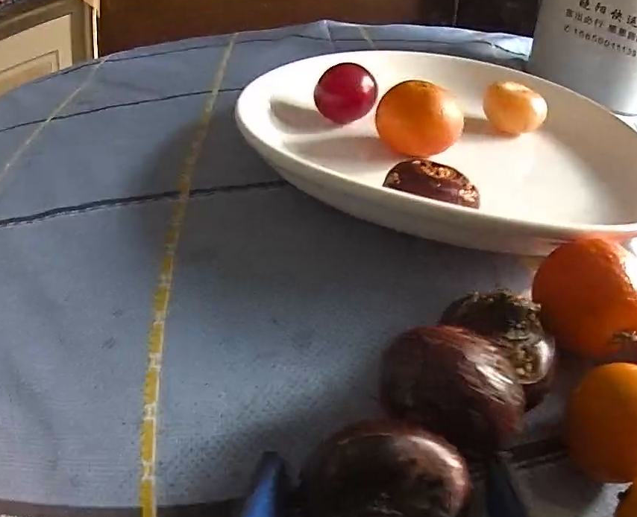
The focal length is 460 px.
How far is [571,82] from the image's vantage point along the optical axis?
400 millimetres

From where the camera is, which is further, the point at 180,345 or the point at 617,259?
the point at 180,345

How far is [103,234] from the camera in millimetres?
211

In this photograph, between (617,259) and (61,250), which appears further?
(61,250)

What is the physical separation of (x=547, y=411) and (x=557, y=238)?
6.2 cm

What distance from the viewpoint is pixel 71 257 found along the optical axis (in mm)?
199

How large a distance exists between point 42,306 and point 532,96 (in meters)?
0.302

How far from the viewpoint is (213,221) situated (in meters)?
0.213

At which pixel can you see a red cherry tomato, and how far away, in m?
(345,93), 0.257 m

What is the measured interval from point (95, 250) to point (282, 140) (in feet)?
0.374

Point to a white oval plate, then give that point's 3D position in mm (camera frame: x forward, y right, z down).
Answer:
(577, 209), at (216, 135, -31)

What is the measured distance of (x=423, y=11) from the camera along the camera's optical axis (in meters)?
1.062

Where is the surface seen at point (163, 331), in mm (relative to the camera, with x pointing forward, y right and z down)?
(163, -58, 25)

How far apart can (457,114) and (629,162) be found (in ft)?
0.405

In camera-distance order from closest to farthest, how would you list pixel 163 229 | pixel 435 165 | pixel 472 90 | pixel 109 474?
pixel 109 474 → pixel 435 165 → pixel 163 229 → pixel 472 90

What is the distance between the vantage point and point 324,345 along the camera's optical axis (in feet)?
0.514

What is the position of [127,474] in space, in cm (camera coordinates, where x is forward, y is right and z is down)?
(11.9, -6.0, 6.2)

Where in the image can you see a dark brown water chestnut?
[432, 183]

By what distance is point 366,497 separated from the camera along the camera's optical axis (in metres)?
0.093

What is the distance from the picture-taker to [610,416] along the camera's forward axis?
0.101 meters
